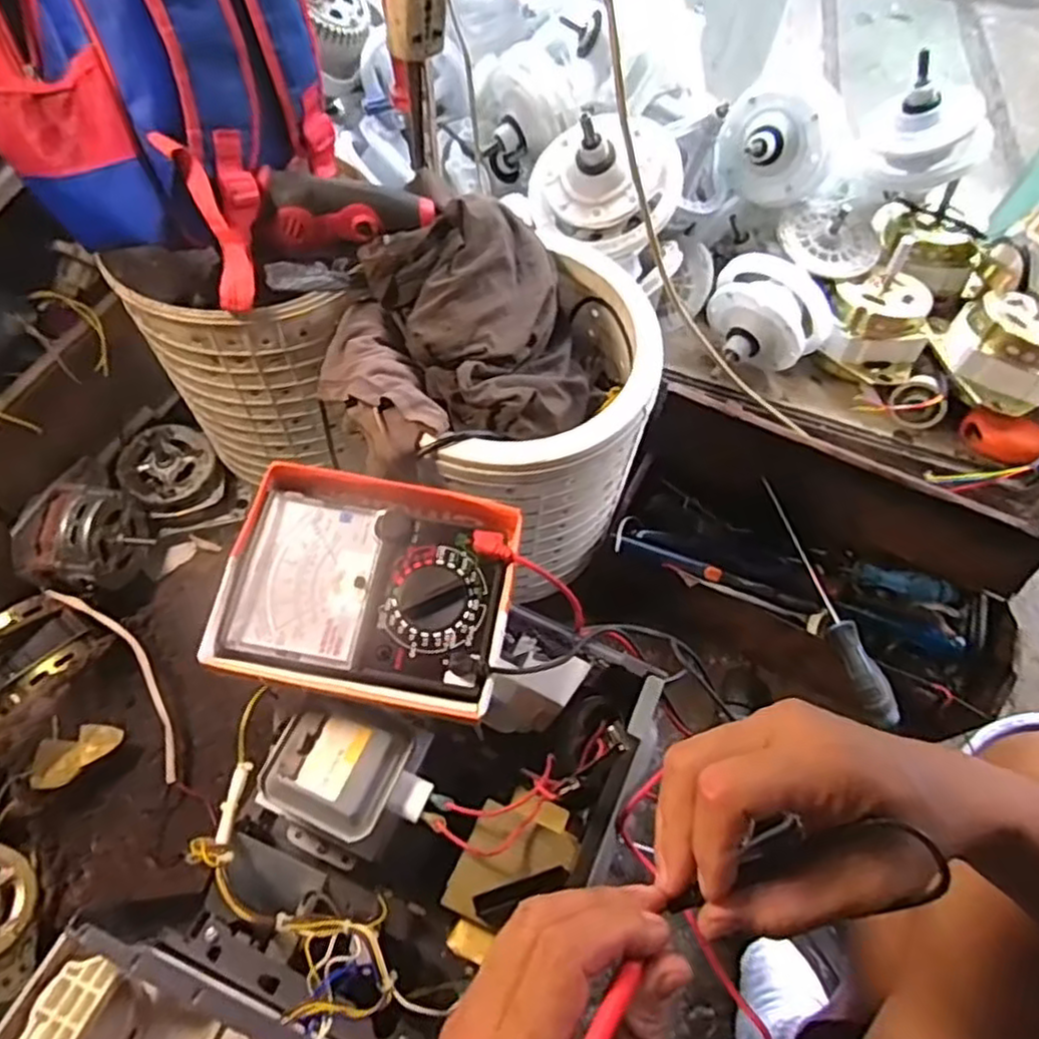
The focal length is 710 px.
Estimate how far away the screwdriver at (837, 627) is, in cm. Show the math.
Opposite edges: (764, 476), (891, 729)
Actual span across the view ≈ 31.8 cm
Apparent span = √((891 − 764)² + (729 − 476)²) = 283 px
Depth = focal length × actual span / apparent span = 710 × 31.8 / 283 = 79.8 cm
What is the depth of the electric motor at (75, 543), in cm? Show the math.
Opposite edges: (11, 540), (155, 540)
Actual span across the view ≈ 16.2 cm
Apparent span = 155 − 11 = 144 px
Depth = focal length × actual span / apparent span = 710 × 16.2 / 144 = 79.9 cm
